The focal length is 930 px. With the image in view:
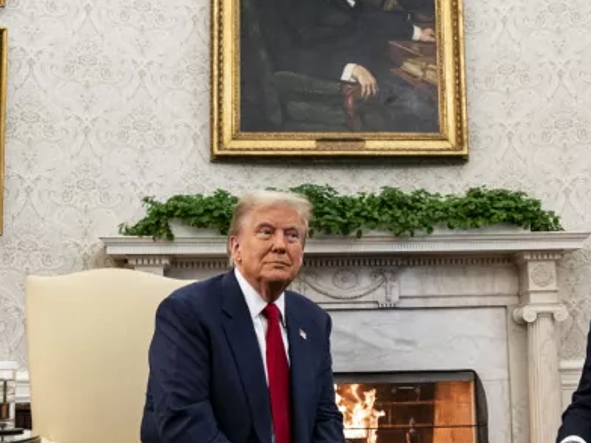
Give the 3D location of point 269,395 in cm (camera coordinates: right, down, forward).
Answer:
(-7, 49, 261)

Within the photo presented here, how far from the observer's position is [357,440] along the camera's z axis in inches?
199

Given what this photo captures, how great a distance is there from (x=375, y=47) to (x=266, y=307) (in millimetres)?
3078

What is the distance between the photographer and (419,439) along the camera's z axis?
16.6 ft

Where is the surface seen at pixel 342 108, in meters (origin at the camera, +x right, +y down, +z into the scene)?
(0.27, -0.65, 5.36)

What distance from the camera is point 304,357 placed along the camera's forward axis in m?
2.70

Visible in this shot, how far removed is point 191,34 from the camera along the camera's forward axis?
211 inches

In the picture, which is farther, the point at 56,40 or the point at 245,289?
the point at 56,40

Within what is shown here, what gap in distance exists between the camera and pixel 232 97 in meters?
5.25

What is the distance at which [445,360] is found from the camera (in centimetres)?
506

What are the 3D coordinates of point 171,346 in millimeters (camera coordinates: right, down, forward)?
(-345, 350, 2570)

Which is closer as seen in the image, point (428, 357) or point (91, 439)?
point (91, 439)

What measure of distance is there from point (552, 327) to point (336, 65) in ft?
6.31

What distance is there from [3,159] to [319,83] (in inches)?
71.2

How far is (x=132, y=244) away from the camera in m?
4.74

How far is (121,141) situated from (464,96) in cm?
197

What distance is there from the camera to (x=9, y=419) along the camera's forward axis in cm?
259

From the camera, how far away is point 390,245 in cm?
487

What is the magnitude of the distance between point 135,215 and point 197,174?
0.42m

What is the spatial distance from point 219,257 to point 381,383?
1132 mm

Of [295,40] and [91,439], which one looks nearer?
[91,439]
